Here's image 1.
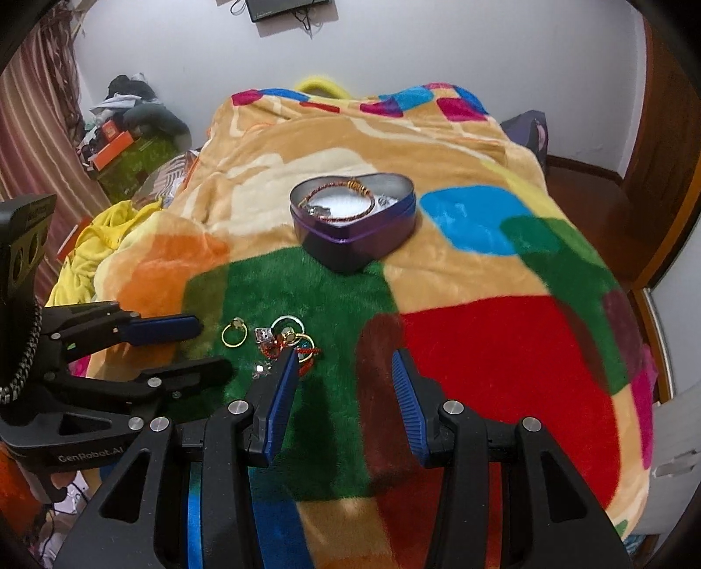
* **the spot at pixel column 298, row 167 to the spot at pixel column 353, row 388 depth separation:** 17.7 cm
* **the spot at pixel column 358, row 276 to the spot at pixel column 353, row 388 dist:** 7.5 cm
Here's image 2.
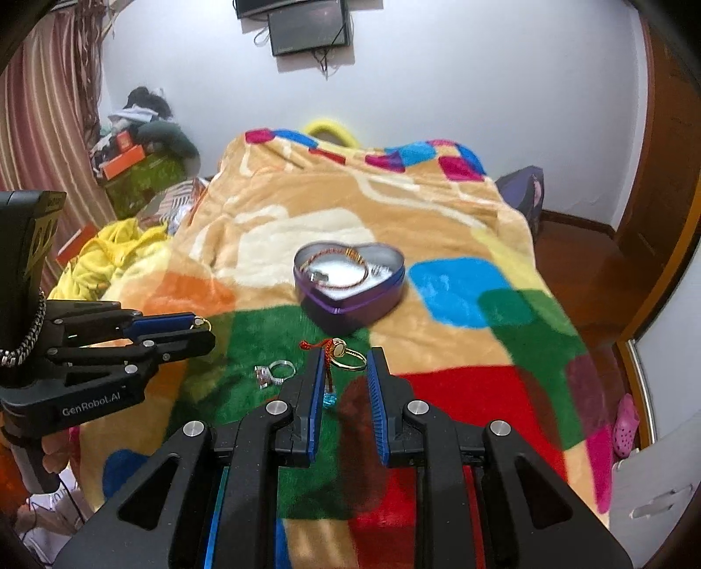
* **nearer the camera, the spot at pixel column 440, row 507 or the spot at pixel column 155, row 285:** the spot at pixel column 440, row 507
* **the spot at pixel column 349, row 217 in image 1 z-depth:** 19.2 cm
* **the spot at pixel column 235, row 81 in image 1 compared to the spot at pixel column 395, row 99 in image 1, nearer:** the spot at pixel column 395, row 99 in image 1
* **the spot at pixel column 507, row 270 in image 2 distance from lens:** 25.9 cm
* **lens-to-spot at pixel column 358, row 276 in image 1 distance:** 17.7 cm
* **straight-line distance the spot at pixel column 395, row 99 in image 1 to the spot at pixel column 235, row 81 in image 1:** 109.6 cm
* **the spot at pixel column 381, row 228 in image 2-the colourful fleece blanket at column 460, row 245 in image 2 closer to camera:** the colourful fleece blanket at column 460, row 245 in image 2
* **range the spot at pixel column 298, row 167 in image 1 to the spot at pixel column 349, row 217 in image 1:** 16.2 cm
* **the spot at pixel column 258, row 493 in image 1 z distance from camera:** 9.5 cm
